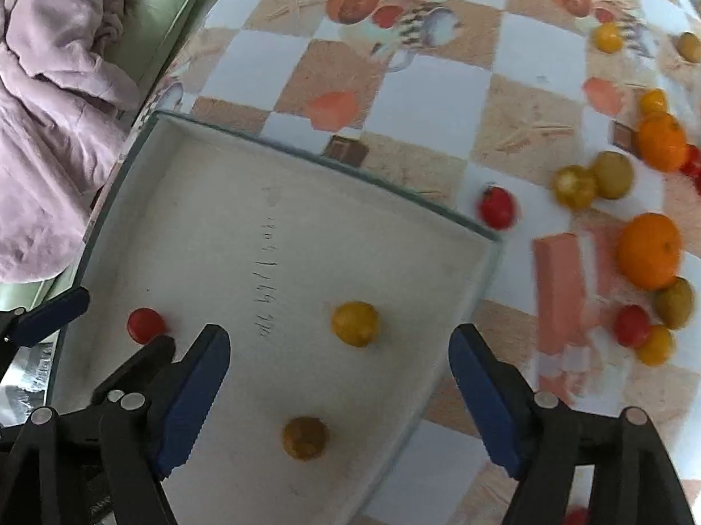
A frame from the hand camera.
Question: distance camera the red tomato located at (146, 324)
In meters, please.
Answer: 0.17 m

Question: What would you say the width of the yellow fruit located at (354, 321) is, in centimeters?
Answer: 2 cm

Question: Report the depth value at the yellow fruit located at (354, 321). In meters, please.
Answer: 0.15 m

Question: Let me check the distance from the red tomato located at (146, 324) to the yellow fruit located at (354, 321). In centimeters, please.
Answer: 12 cm

